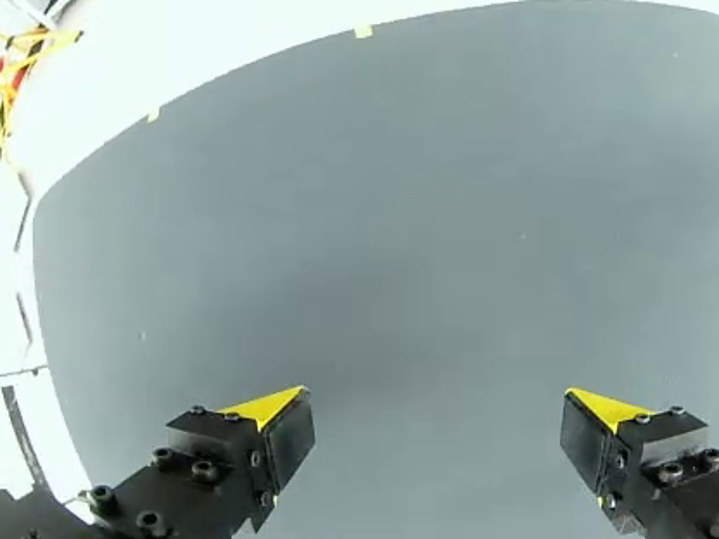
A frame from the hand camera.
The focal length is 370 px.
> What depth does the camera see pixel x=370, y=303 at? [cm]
about 31.8 centimetres
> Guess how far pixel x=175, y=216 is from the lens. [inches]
about 14.2 inches
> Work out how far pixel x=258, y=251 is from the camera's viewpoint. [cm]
about 34.0 centimetres
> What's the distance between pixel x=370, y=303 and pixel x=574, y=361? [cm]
about 19.3 centimetres
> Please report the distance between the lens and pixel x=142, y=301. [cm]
about 36.4 centimetres
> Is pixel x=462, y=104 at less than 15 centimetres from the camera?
no
